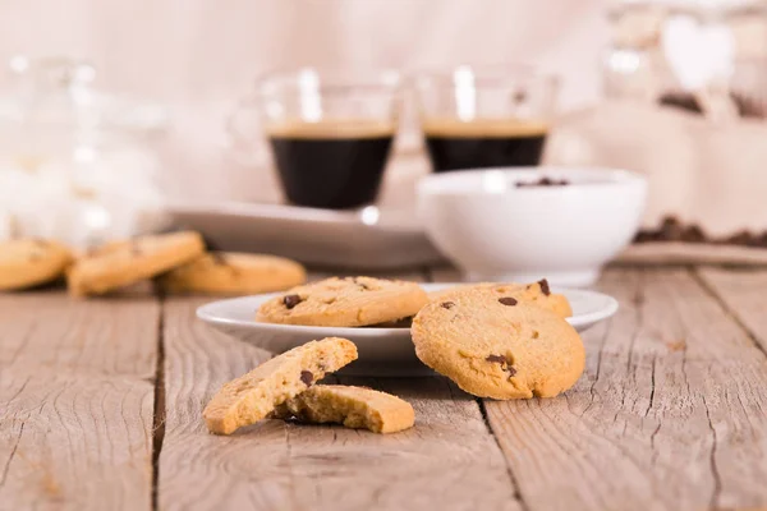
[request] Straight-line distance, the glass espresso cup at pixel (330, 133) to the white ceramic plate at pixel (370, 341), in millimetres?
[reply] Estimated: 355 mm.
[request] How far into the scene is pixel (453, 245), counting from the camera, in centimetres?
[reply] Depth: 89.2 cm.
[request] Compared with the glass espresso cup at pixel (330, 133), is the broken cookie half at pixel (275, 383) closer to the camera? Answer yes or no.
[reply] Yes
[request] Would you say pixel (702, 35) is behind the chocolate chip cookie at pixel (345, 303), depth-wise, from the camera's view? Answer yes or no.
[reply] Yes
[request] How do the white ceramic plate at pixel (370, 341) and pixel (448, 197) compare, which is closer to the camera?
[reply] It looks like the white ceramic plate at pixel (370, 341) is nearer.
